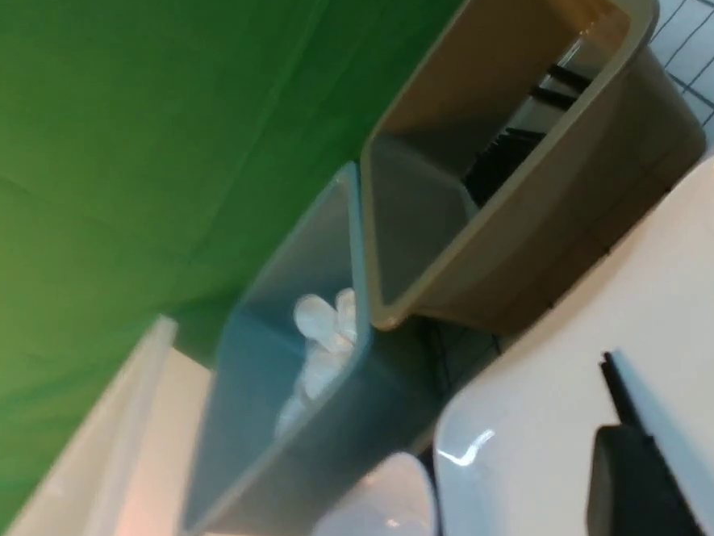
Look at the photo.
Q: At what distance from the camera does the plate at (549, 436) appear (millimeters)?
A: 363 millimeters
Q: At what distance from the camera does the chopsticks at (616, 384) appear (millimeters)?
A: 338 millimeters
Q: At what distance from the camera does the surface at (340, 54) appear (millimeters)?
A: 656 millimeters
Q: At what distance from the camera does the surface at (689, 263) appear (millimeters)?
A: 341 millimeters
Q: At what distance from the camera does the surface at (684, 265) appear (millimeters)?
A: 343 millimeters
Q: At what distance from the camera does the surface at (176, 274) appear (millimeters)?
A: 760 millimeters
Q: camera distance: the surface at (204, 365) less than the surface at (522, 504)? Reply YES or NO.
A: NO
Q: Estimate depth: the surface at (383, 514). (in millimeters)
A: 445 millimeters
